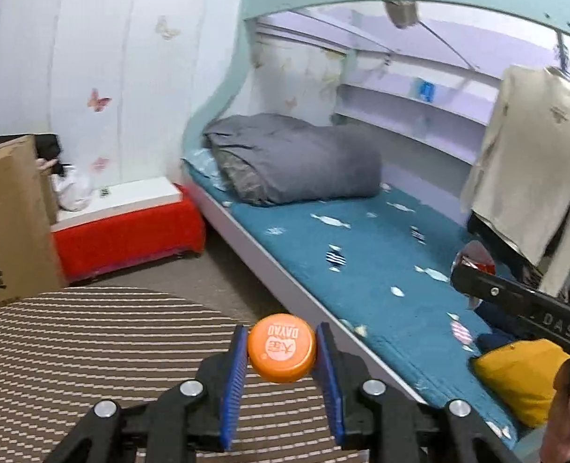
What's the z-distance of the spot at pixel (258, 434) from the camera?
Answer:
21 cm from the camera.
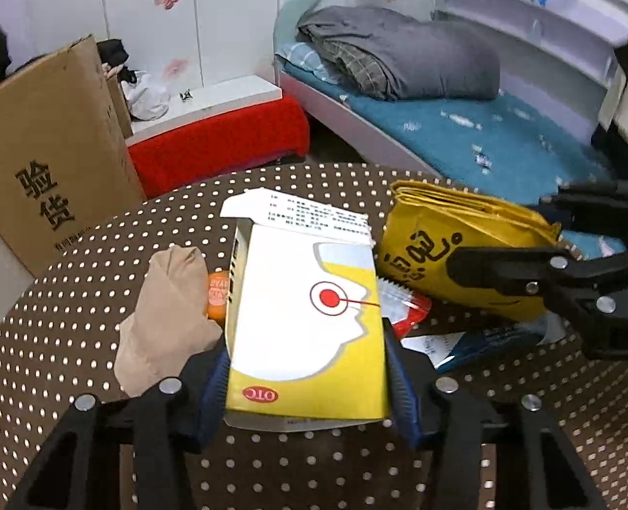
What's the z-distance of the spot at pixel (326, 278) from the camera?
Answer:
11 cm from the camera.
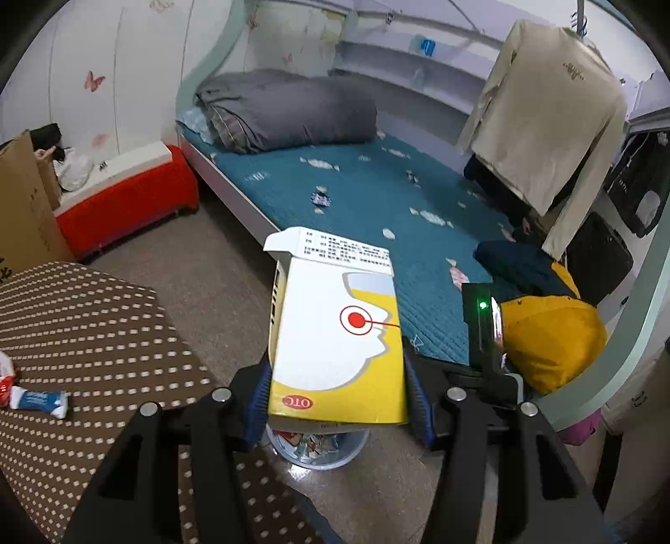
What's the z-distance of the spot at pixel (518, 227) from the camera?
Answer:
95 cm from the camera.
